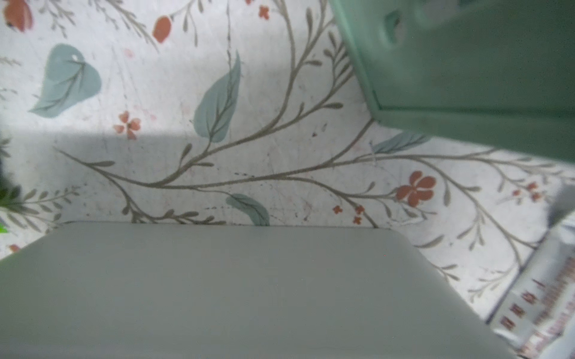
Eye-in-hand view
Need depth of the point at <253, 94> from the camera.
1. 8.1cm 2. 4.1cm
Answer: 1
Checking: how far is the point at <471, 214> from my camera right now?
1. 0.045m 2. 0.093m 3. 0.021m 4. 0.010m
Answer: 2
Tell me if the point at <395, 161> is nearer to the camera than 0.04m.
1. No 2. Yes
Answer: 1
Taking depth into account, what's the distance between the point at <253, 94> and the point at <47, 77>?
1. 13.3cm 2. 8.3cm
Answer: 2
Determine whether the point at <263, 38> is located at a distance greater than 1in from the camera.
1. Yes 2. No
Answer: 1
